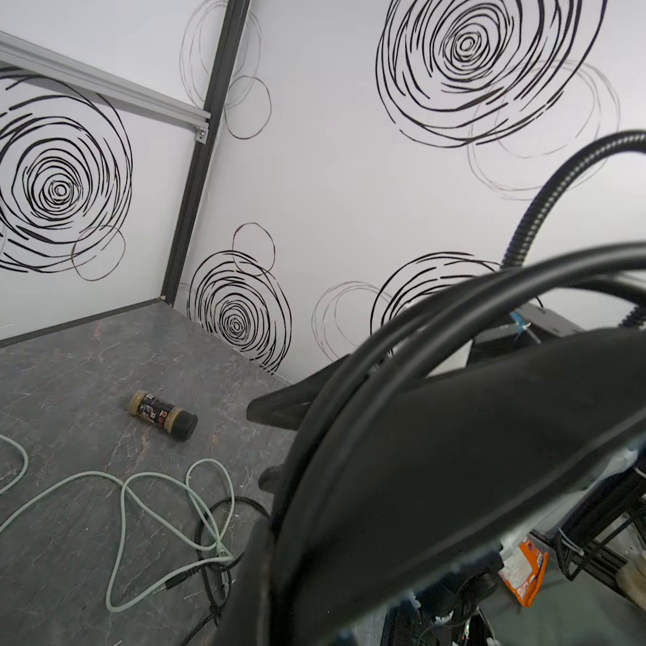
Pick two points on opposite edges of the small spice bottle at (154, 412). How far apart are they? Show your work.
True size ≈ 11.0 cm
Opposite edges: (130, 401), (193, 431)
Size in the image = √((193 − 130)² + (431 − 401)²) = 70 px
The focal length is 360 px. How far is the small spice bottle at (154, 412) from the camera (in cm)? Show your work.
Distance from the camera = focal length × true size ÷ size in the image = 360 × 11.0 ÷ 70 = 56.6 cm
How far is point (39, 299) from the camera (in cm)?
67.5
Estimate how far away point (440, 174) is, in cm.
64.9
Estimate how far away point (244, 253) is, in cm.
86.7
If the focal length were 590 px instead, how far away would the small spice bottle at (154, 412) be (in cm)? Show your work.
Distance from the camera = focal length × true size ÷ size in the image = 590 × 11.0 ÷ 70 = 92.7 cm
